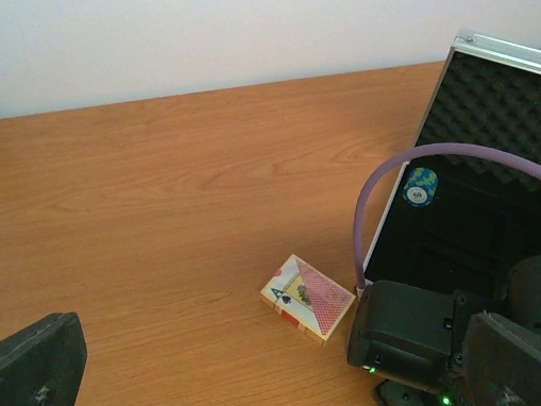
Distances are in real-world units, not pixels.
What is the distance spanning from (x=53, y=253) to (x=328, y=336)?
13.95 inches

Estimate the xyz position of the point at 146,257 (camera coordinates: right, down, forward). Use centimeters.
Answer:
(-15.6, 6.8, 52.4)

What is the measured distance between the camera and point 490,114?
46.2 cm

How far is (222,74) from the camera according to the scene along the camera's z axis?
27.67 inches

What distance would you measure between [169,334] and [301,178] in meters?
0.277

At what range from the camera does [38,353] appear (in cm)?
7.8

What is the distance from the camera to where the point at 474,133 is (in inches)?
19.57

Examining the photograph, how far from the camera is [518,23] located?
0.760 m

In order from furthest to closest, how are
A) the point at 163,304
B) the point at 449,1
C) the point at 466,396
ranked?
the point at 449,1, the point at 163,304, the point at 466,396

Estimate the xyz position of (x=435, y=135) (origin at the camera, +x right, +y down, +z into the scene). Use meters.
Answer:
(0.212, -0.087, 0.529)

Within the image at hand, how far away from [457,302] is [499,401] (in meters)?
0.189

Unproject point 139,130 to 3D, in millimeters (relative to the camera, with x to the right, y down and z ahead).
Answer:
(-207, -116, 655)

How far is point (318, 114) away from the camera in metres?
0.685

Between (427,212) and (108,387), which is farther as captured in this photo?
(427,212)

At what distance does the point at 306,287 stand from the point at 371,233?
5.04 inches

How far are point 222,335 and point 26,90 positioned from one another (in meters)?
0.493

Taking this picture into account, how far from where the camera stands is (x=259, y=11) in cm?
62.3

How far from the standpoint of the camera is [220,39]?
2.129ft

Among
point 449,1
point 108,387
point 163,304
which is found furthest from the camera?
point 449,1

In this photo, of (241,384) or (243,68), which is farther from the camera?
(243,68)

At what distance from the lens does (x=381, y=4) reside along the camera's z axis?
2.171 ft

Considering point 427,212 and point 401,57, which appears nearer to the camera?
point 427,212

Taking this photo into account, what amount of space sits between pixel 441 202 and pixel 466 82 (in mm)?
181
